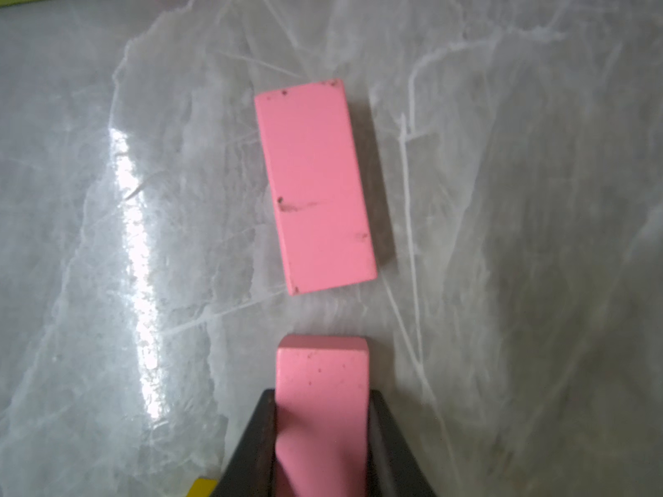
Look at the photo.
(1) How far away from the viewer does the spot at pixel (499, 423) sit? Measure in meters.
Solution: 0.104
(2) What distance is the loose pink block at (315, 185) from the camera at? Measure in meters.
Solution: 0.087
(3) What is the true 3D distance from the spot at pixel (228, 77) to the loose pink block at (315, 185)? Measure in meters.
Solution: 0.054
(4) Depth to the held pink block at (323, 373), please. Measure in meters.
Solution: 0.085
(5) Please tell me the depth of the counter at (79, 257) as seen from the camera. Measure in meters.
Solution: 0.098
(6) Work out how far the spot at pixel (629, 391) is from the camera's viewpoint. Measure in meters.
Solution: 0.106
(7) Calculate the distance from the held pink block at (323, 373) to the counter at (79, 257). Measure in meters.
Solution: 0.095
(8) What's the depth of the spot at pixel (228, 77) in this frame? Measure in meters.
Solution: 0.101
